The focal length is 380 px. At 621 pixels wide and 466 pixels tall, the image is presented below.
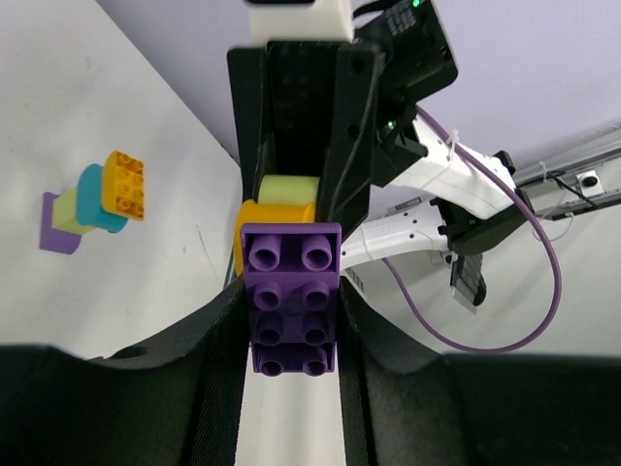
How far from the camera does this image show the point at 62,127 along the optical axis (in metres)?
0.440

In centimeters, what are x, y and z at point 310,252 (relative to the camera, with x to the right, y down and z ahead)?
(0.1, 0.6, 12.2)

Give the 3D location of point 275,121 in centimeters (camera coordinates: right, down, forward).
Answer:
(-2.0, -6.8, 22.8)

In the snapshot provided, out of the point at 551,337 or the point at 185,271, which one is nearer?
the point at 185,271

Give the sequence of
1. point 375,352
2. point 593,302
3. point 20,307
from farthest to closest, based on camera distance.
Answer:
point 593,302
point 20,307
point 375,352

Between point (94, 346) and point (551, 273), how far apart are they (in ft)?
4.432

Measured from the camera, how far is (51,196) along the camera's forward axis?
397 mm

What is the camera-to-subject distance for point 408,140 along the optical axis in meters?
0.342

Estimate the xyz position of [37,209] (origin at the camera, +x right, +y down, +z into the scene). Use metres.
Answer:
(-0.277, -0.027, 0.383)

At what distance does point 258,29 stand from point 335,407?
77.2 cm

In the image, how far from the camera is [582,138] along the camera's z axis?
30.07 inches

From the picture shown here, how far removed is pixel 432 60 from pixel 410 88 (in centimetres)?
3.1

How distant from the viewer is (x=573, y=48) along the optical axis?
2.079ft

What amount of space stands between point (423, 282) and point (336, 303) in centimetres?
127.5

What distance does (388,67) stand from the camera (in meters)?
0.266

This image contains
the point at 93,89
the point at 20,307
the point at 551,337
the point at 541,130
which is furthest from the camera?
the point at 551,337

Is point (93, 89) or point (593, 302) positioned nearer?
point (93, 89)

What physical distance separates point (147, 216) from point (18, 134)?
168 millimetres

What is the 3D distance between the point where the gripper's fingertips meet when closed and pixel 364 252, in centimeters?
42.3

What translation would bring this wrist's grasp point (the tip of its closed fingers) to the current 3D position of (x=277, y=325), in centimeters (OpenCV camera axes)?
(-0.5, 1.2, -2.3)

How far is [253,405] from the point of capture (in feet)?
1.902

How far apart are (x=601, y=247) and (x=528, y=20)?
87.0cm

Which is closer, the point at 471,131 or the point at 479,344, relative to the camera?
the point at 471,131

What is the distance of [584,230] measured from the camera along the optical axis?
3.666 ft

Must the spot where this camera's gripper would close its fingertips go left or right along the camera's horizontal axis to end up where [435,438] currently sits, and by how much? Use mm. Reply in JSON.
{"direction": "right", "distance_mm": 20}

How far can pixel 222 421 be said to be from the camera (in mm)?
94

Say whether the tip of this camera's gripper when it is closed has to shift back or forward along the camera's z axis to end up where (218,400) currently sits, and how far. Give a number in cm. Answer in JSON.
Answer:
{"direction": "back", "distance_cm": 5.9}
